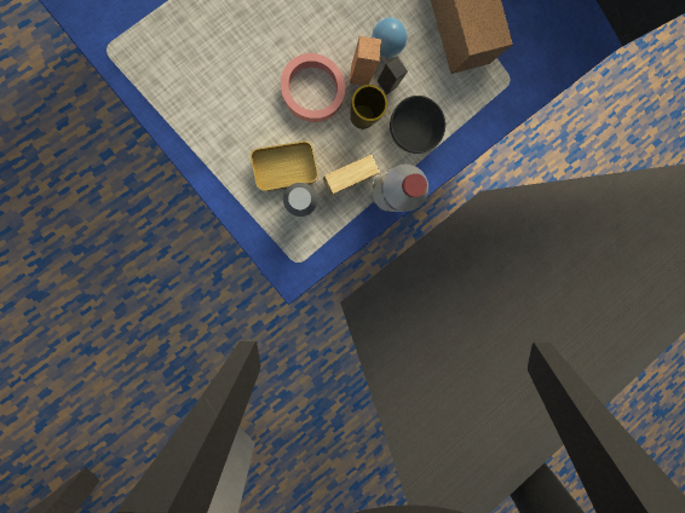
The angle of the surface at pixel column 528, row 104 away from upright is 90 degrees.
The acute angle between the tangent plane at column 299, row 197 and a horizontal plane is 0 degrees.
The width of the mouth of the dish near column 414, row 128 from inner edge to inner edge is 8.7 cm.
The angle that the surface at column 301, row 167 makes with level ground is 0 degrees.
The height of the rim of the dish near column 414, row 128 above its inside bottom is 3.2 cm.
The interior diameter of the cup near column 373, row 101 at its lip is 4.6 cm.
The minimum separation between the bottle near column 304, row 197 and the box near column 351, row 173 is 2.2 cm.
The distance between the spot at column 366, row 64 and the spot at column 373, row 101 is 6.3 cm.
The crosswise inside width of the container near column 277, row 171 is 6.1 cm.
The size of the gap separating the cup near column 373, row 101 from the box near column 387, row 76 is 3.0 cm.
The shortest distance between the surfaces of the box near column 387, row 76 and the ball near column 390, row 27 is 1.7 cm.
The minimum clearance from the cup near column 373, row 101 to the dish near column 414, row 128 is 1.8 cm.
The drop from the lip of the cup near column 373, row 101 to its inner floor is 7.0 cm.
